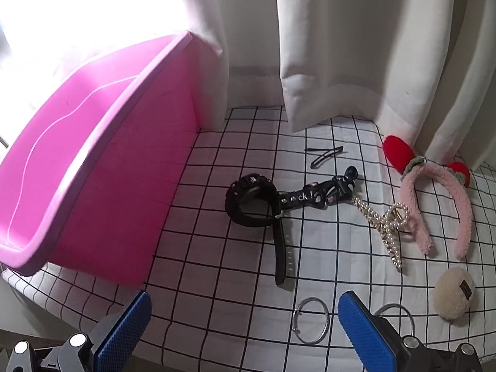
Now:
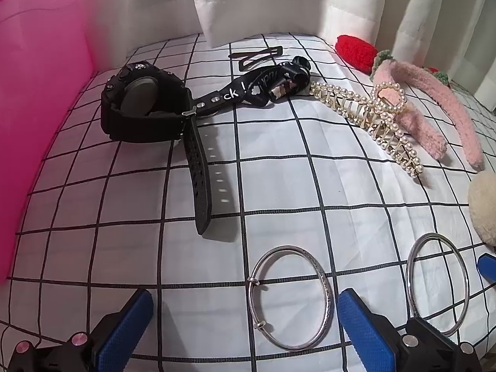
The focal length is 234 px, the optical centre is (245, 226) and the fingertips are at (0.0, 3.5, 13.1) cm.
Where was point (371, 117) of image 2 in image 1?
[381, 227]
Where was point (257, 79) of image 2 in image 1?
[320, 191]
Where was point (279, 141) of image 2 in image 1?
[324, 237]
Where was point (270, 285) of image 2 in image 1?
[303, 313]
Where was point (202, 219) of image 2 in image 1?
[280, 278]
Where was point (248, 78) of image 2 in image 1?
[314, 189]
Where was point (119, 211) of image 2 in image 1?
[233, 262]
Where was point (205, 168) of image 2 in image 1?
[284, 250]
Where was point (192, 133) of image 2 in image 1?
[279, 226]
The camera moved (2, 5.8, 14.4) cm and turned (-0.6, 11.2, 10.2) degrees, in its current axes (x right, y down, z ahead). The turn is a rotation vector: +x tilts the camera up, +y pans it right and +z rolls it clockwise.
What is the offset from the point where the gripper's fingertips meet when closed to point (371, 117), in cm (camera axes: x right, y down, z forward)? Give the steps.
Same point in image 1: (381, 227)
Lens distortion: too large to triangulate
Depth: about 15.2 cm
Right of the camera: about 10.1 cm
Down from the camera: about -8.7 cm
Offset = (right, down, depth) - fingertips = (10.1, -8.7, 15.2) - (0.0, 3.5, 13.1) = (10.1, -12.2, 2.1) cm
Would closing now pinch that exact spot? no
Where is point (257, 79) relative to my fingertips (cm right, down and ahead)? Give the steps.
Same point in image 1: (320, 191)
Lens distortion: too large to triangulate
Depth: about 16.3 cm
Right of the camera: about 1.0 cm
Down from the camera: about -11.9 cm
Offset = (right, down, depth) - fingertips = (1.0, -11.9, 16.3) - (0.0, 3.5, 13.1) = (1.0, -15.4, 3.2) cm
Would closing now pinch that exact spot? no
